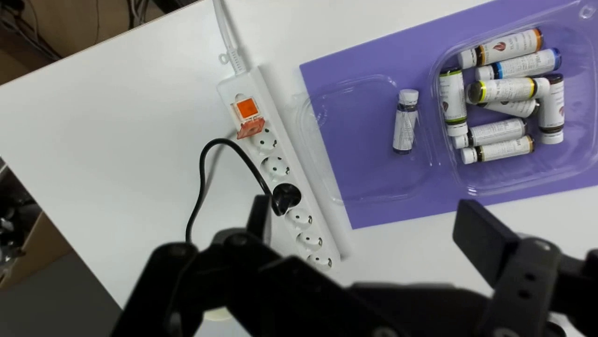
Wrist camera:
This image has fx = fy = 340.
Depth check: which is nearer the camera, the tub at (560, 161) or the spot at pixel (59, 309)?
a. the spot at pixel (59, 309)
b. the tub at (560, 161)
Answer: b.
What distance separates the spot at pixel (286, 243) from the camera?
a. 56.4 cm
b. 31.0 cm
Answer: a.
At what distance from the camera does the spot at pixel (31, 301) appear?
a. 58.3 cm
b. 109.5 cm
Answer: b.
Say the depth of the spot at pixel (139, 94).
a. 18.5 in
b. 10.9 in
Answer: a.
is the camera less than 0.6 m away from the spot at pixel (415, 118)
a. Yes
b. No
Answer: a.
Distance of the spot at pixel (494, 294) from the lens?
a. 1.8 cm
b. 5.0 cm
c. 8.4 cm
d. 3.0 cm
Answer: c.
